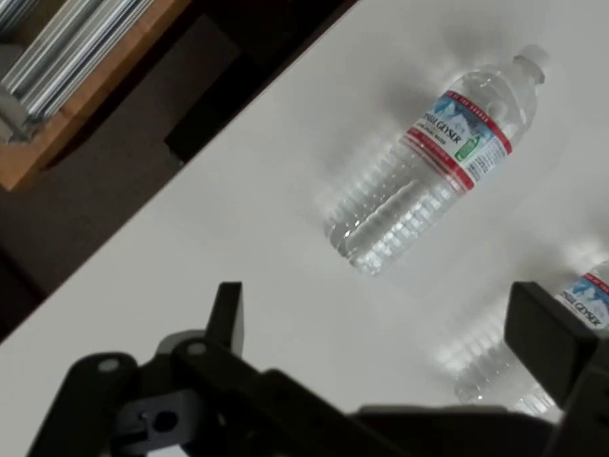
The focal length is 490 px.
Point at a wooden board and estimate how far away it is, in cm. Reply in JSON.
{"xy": [12, 163], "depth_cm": 50.1}
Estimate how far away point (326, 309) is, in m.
0.44
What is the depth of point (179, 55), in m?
1.15
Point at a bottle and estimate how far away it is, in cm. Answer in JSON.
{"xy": [459, 141], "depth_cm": 33.9}
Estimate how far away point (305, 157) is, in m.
0.41
